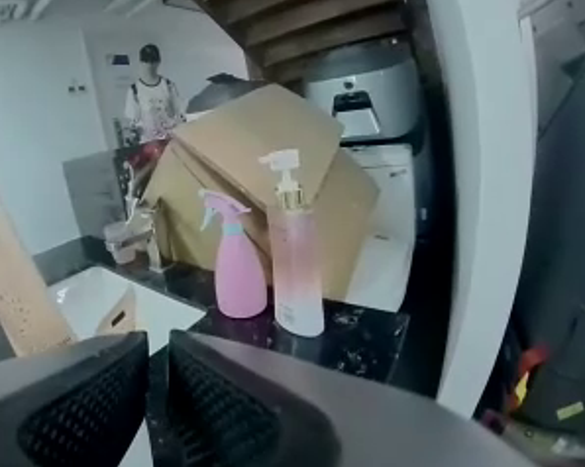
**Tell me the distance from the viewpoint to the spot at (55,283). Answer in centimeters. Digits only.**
60.8

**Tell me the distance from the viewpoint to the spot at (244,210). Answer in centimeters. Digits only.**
45.3

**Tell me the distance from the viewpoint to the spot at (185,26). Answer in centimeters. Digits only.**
321.3

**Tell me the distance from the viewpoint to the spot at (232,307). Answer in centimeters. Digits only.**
49.3

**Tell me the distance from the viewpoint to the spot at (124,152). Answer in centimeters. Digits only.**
90.4

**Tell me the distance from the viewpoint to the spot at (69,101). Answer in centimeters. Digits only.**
204.1

